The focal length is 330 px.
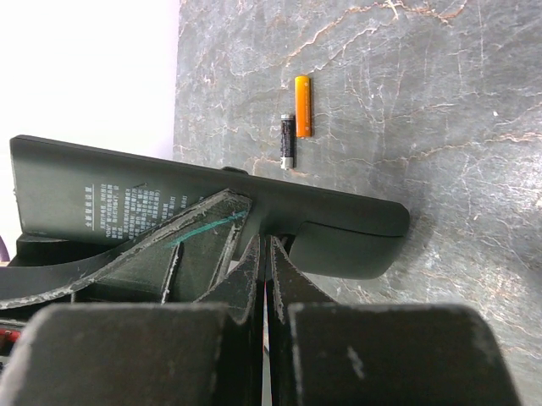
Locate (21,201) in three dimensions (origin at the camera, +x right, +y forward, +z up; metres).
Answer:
(-0.102, 0.135, 0.001)

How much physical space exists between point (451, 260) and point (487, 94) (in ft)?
0.25

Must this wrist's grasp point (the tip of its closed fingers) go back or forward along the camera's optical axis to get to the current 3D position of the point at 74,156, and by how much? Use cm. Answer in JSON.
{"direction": "back", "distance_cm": 1.9}

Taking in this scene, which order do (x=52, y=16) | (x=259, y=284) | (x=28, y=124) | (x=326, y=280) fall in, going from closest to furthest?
(x=259, y=284)
(x=326, y=280)
(x=52, y=16)
(x=28, y=124)

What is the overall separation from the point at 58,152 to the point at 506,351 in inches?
8.00

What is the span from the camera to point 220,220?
0.464ft

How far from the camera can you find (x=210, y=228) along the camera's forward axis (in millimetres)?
143

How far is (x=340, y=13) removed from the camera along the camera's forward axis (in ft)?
0.68

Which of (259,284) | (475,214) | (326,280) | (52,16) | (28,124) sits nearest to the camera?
(259,284)

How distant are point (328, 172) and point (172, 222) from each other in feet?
0.41

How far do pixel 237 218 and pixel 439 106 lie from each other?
0.363 feet

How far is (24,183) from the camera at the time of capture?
13.1cm

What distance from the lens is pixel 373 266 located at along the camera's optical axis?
6.69 inches

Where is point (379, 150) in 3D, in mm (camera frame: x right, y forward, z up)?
(63, 190, 30)

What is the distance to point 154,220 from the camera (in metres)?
0.14

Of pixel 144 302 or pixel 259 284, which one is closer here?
pixel 259 284

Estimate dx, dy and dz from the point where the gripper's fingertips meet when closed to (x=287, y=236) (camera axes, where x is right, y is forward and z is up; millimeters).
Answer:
(11, 6, 3)

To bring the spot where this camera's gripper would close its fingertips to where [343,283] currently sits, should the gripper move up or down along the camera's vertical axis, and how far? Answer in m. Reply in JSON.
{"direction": "down", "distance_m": 0.036}

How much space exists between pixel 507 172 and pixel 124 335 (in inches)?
6.10

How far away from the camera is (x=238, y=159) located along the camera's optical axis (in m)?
0.34

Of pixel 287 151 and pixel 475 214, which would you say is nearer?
pixel 475 214

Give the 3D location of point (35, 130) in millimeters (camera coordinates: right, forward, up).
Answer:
(-351, 492, 109)

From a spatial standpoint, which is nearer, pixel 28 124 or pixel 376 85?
pixel 376 85

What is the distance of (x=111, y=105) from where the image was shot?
525mm

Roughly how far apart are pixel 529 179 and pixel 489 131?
0.03 meters

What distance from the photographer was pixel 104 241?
14.8 cm

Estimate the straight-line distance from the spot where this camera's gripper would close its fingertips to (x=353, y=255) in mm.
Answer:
47
